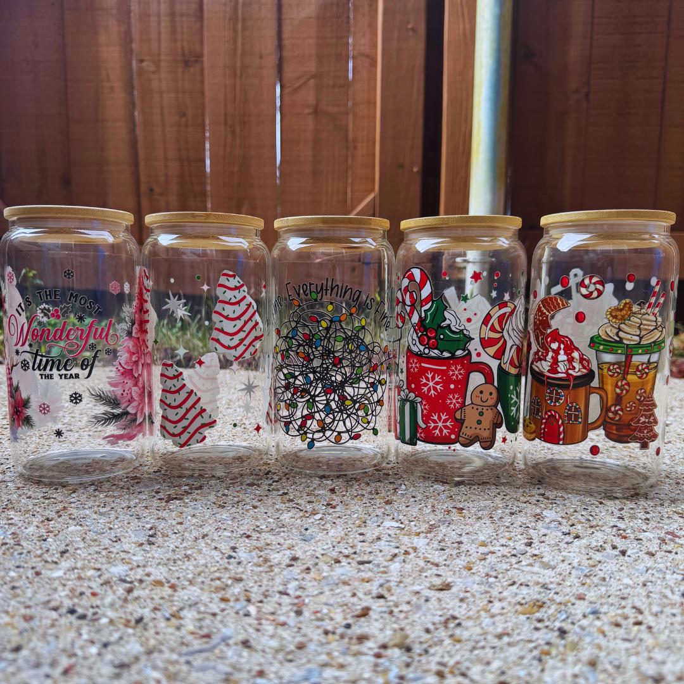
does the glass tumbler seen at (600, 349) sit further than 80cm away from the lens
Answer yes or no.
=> No.
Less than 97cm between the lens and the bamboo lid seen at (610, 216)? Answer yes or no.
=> Yes.
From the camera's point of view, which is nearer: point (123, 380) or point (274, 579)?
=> point (274, 579)
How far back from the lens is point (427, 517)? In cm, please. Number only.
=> 44.1
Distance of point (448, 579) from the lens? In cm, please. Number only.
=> 38.7
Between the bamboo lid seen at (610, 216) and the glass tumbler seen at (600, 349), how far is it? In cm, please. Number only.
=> 6.6
